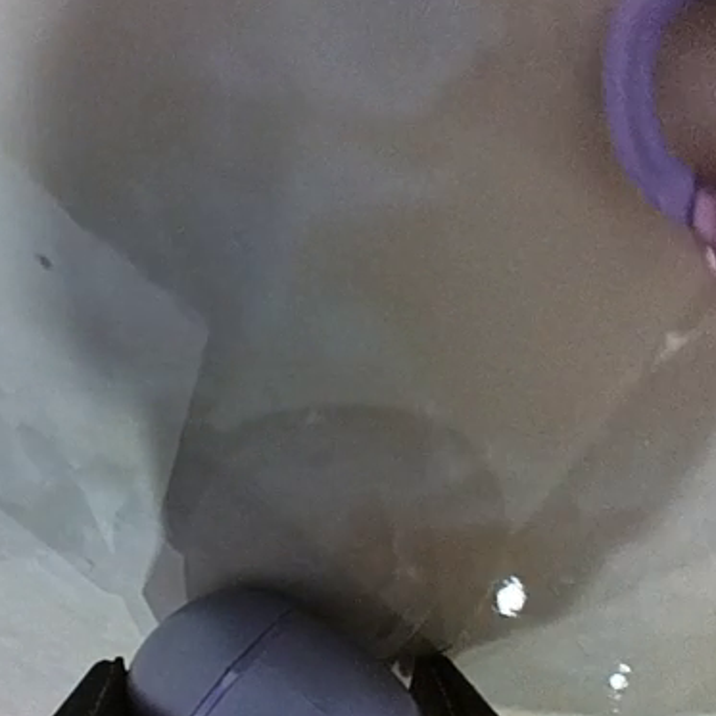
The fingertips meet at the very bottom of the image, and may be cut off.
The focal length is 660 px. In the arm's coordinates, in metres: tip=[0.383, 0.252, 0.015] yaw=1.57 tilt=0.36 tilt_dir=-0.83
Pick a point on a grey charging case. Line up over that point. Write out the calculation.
Grey charging case: pixel (273, 695)
Going straight down, the gripper lands at: (286, 640)
Error right in the picture ≈ 0.003 m
Error up in the picture ≈ 0.020 m, ignoring height (the point only appears below the landing spot because of the viewpoint)
Picture right, in the arm's axes = (cos(yaw), sin(yaw)) = (cos(1.57), sin(1.57)) = (0.001, 1.000)
Picture up, in the arm's axes = (-sin(yaw), cos(yaw)) = (-1.000, 0.001)
Move = error right · picture right + error up · picture up = 0.003 · (0.001, 1.000) + 0.020 · (-1.000, 0.001) = (-0.020, 0.003) m
New position = tip + move = (0.383, 0.252) + (-0.020, 0.003) = (0.363, 0.255) m
Distance to move = √((-0.020)² + 0.003²) = 0.02022 m
Lined up already (within 0.02 m)? 0.02022 ≥ 0.02, so no
